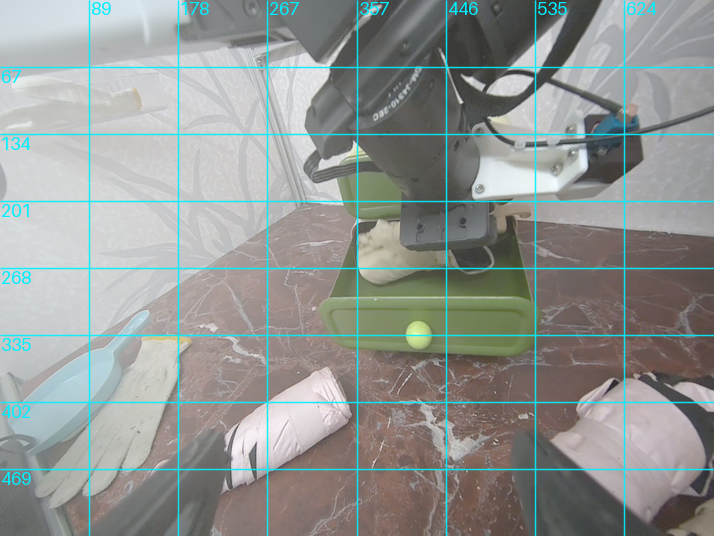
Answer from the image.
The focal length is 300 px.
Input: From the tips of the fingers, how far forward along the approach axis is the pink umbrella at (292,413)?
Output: around 150 millimeters
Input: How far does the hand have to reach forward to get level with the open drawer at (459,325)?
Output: around 162 millimeters
